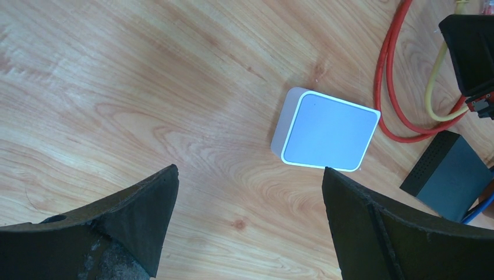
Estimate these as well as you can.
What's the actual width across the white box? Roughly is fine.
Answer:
3 in.
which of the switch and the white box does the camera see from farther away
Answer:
The switch.
